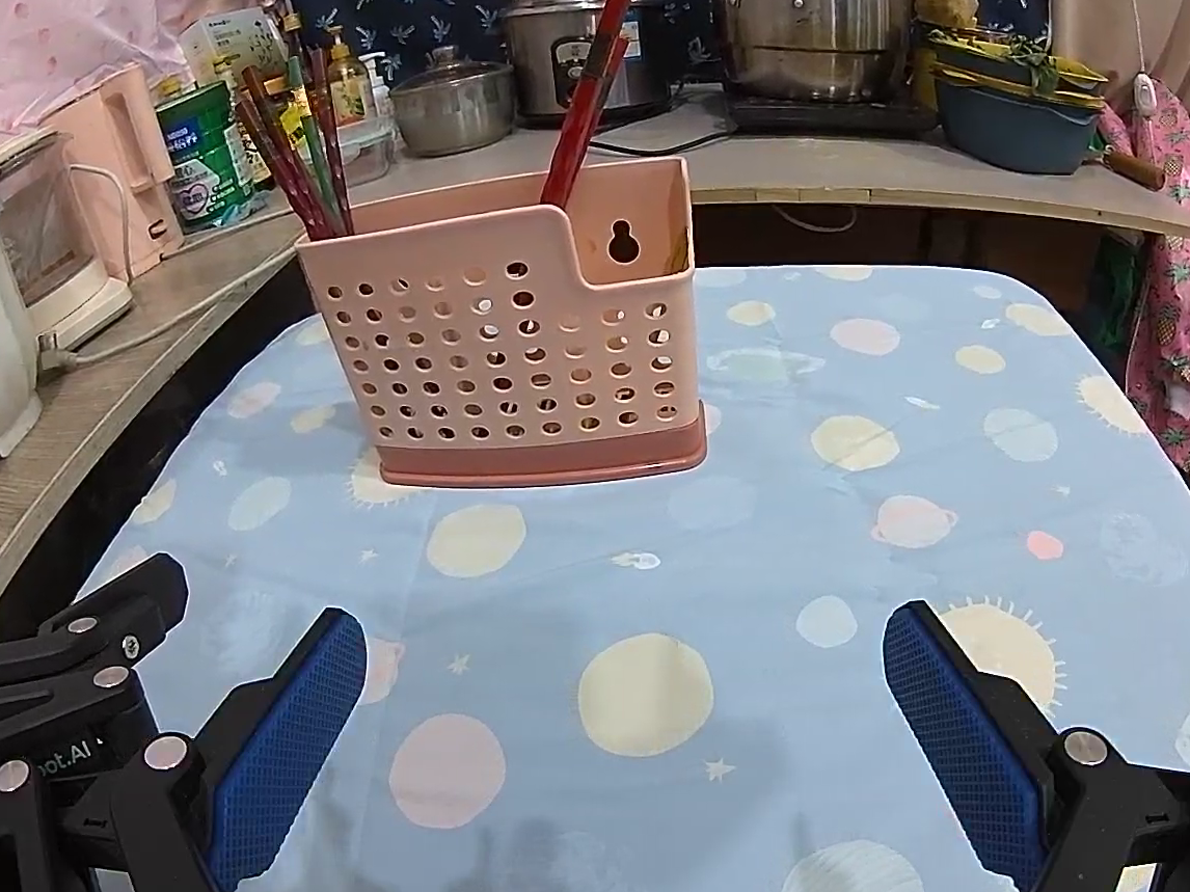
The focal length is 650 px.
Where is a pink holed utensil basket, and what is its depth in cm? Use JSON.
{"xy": [515, 341], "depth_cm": 28.5}
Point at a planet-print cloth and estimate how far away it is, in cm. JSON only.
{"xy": [624, 822], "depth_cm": 19.3}
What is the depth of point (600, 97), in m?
0.222
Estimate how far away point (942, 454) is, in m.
0.311
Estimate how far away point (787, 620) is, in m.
0.251
